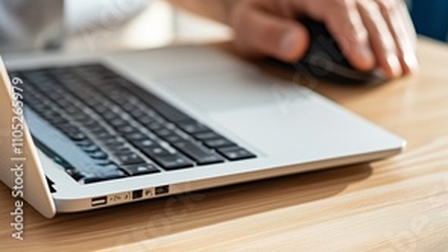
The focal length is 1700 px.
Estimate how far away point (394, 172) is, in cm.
107.7
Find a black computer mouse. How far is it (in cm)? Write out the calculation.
Pixel: (328, 59)
Endpoints: (299, 20), (377, 81)
Apparent span = sqrt((377 - 299)**2 + (81 - 20)**2) = 99 px
Actual span ~ 7.5 cm
Depth = focal length * actual span / apparent span = 1700 * 7.5 / 99 = 128.8 cm
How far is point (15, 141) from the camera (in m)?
0.964
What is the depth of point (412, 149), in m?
1.116
